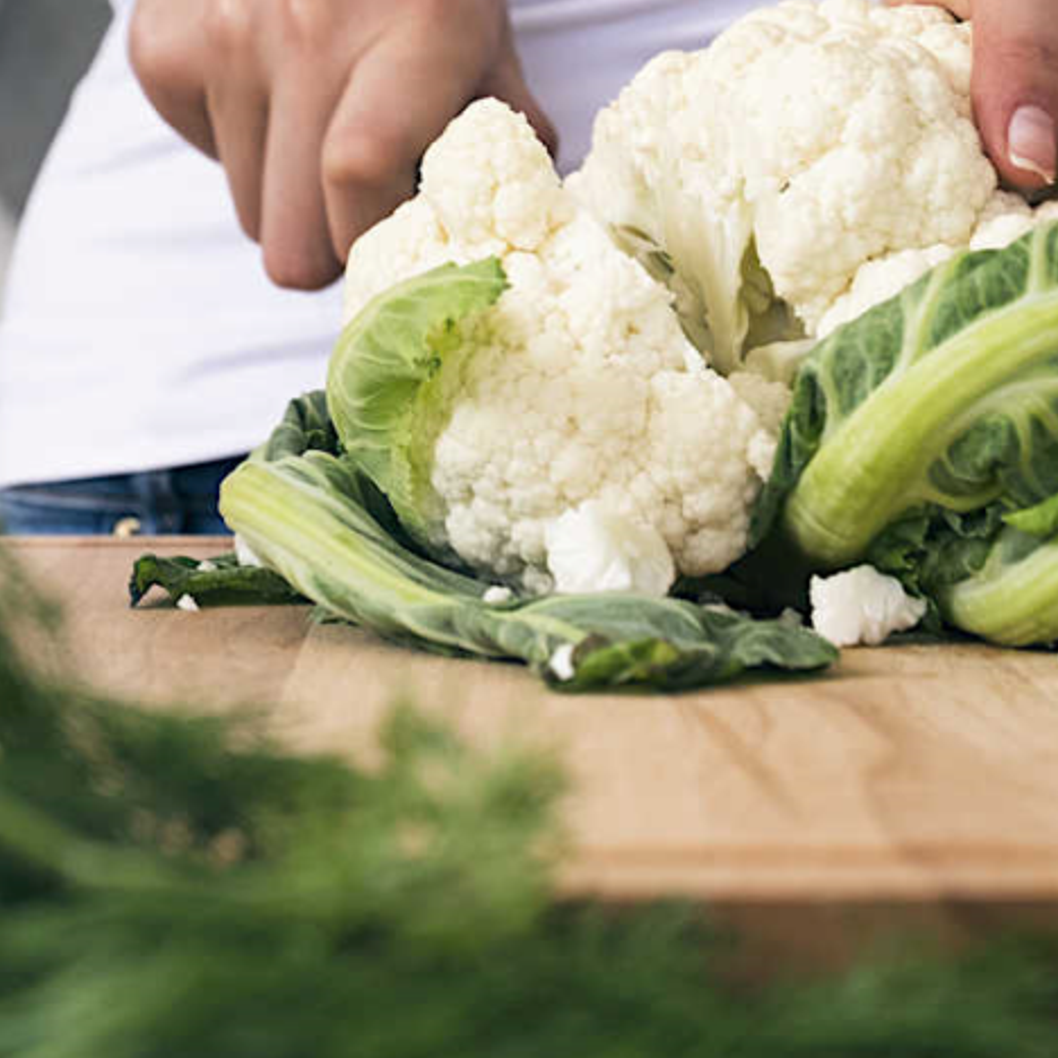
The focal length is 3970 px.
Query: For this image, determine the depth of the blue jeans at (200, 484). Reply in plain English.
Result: The camera sees the blue jeans at (200, 484) at a depth of 106.9 cm.
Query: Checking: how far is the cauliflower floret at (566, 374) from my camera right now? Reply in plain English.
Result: The camera is separated from the cauliflower floret at (566, 374) by 92.3 cm.
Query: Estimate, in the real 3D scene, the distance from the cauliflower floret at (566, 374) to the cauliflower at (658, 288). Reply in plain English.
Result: Measured point to point, the cauliflower floret at (566, 374) and the cauliflower at (658, 288) are 3.2 cm apart.
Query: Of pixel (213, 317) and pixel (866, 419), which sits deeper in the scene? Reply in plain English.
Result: Out of pixel (213, 317) and pixel (866, 419), the one further from the camera is pixel (213, 317).
